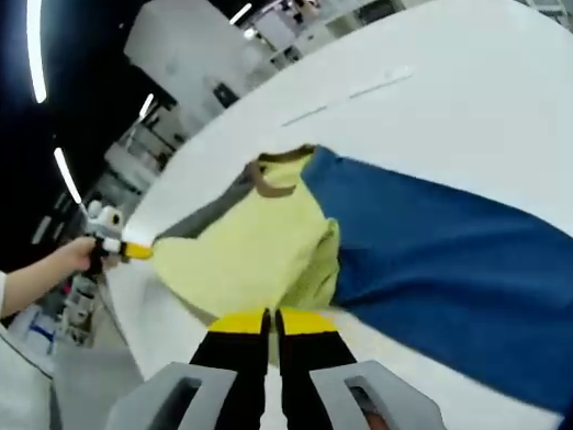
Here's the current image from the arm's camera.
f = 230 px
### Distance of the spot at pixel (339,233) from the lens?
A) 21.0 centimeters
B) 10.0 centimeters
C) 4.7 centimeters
A

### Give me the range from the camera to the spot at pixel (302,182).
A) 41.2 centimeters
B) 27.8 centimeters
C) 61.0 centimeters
B

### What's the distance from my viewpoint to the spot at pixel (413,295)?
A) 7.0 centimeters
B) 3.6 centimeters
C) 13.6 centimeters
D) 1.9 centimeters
C

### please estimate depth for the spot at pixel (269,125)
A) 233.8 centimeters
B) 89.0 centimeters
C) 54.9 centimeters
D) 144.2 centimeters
C

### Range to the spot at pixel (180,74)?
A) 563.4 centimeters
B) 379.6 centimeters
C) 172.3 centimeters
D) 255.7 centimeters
D

